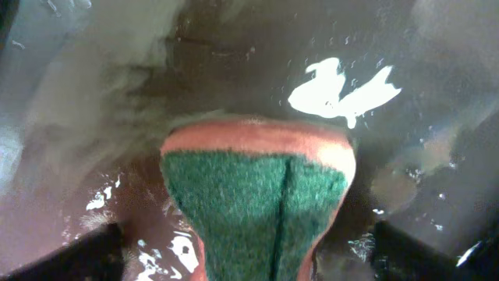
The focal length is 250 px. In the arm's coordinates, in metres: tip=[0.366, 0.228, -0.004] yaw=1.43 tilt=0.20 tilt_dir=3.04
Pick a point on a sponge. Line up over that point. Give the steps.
Sponge: pixel (257, 192)
Spot straight below the gripper: (247, 231)
Gap right in the picture: about 0.003 m
Gap up in the picture: about 0.025 m
Picture right, in the arm's axes = (cos(yaw), sin(yaw)) = (cos(1.43), sin(1.43)) = (0.140, 0.990)
Picture up, in the arm's axes = (-sin(yaw), cos(yaw)) = (-0.990, 0.140)
Move = gap right * picture right + gap up * picture up = 0.003 * (0.140, 0.990) + 0.025 * (-0.990, 0.140) = (-0.024, 0.006) m
New position = tip + move = (0.366, 0.228) + (-0.024, 0.006) = (0.342, 0.234) m
Distance to move = sqrt((-0.024)^2 + 0.006^2) = 0.025 m
Lined up before moving (within 0.02 m)? 0.025 >= 0.02, so no
